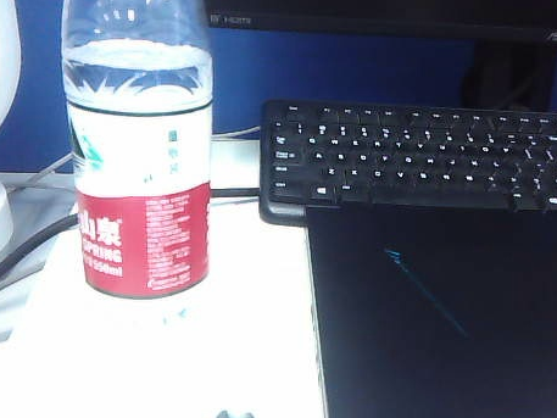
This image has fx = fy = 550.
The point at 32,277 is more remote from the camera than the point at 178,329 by 122 millimetres.
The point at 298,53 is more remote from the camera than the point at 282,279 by 246 millimetres.
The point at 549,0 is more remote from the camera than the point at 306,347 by 188 millimetres.
